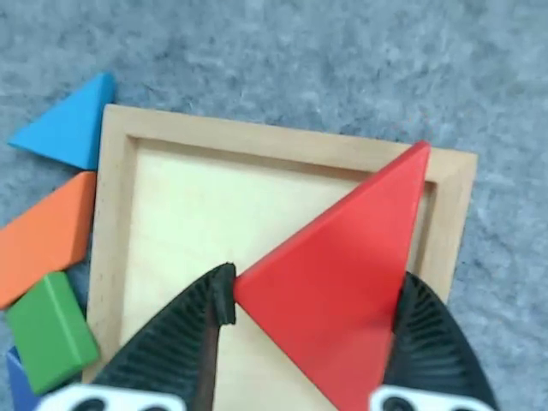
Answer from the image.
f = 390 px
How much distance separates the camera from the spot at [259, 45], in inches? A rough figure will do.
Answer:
Close to 5 inches.
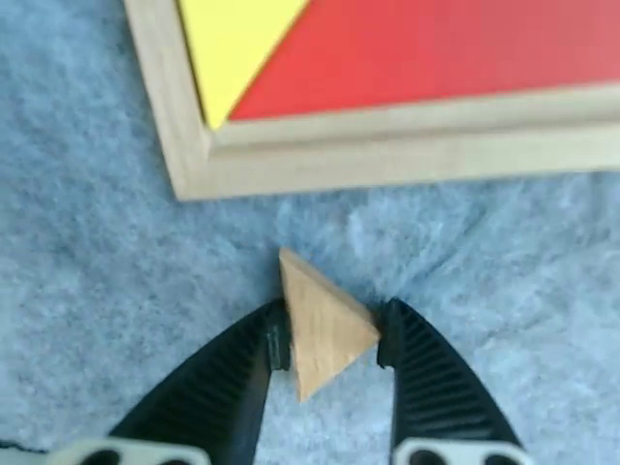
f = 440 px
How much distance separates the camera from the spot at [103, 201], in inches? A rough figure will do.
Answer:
Close to 4 inches.
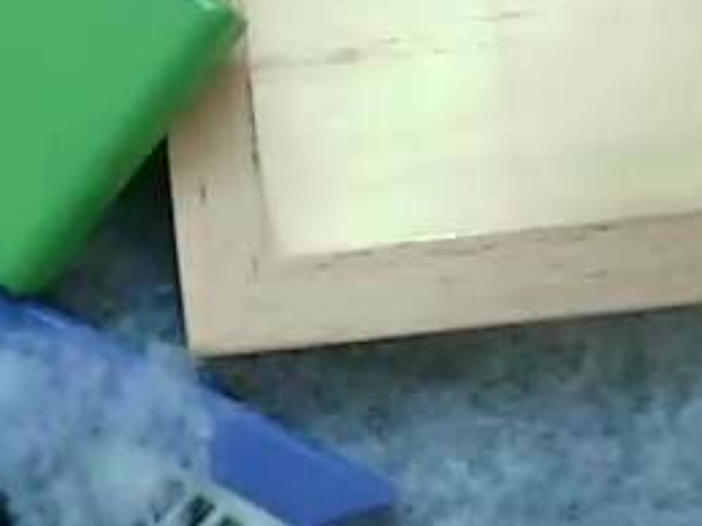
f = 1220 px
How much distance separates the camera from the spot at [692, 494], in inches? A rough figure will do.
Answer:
Close to 5 inches.
